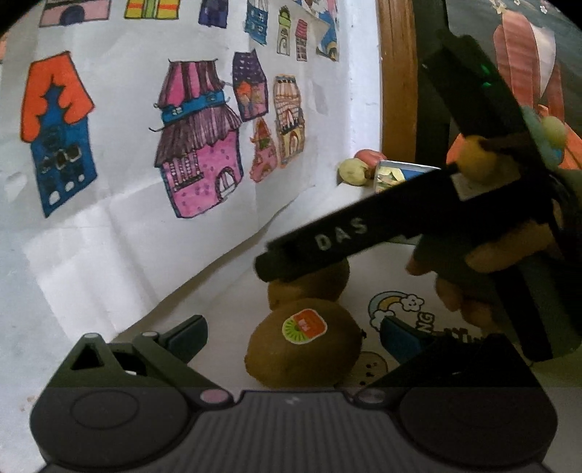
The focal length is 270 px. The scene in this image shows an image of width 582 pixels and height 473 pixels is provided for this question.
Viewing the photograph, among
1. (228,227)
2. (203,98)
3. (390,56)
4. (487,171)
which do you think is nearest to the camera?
(487,171)

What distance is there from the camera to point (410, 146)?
0.507 metres

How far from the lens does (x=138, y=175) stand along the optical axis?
13.3cm

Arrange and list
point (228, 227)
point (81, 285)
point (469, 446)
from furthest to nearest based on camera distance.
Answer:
point (228, 227), point (81, 285), point (469, 446)

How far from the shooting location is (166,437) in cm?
4.1

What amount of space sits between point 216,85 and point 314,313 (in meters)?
0.169

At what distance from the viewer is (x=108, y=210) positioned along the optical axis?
12.0cm

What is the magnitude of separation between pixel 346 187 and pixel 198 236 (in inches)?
13.43

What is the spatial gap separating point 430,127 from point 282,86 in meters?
0.588

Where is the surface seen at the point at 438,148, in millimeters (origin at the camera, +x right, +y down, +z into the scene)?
(418, -302, 658)

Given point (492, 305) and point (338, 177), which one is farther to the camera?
point (338, 177)

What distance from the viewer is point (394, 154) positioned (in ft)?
1.735

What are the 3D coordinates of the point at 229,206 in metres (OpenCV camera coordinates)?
(-0.051, -0.036, 0.208)

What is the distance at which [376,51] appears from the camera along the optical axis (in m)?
0.430

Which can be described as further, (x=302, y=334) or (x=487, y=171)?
(x=302, y=334)

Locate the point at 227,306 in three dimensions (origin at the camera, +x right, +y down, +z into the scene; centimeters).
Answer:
(-5.4, 4.3, 21.1)

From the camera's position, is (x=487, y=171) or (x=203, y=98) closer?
(x=487, y=171)

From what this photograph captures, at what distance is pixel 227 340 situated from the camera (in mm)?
181

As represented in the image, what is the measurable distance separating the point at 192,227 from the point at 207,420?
0.487ft

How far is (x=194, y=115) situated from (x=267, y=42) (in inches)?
4.92

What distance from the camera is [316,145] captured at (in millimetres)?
368

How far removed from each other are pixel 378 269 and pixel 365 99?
42.8 centimetres

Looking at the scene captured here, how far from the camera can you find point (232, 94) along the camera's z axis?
0.179 m
